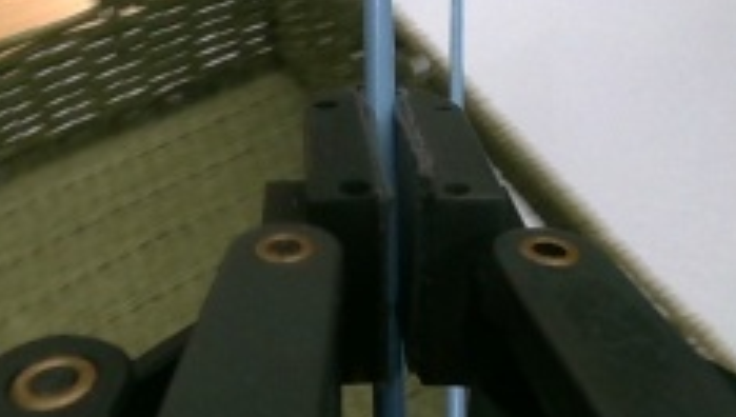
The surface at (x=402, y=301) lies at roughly 0.096 m from the camera.
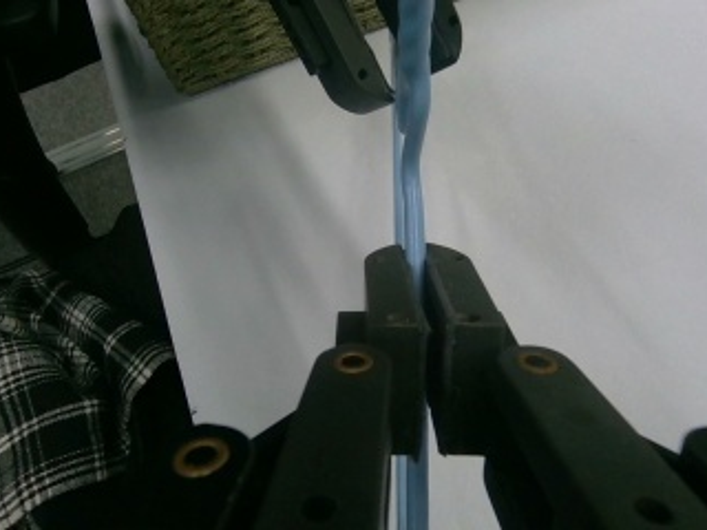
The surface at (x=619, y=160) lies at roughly 0.277 m from the camera.
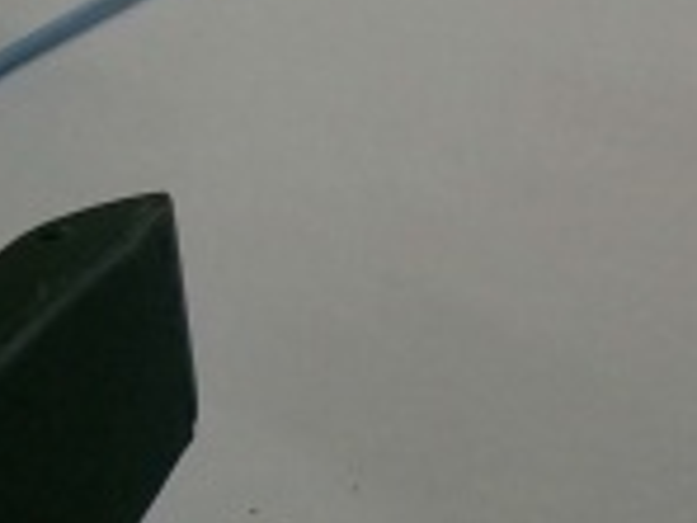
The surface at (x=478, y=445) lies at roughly 0.202 m from the camera.
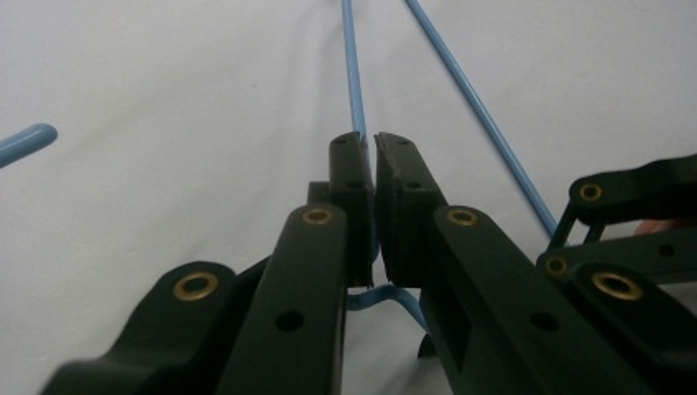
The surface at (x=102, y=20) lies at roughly 0.161 m from the camera.
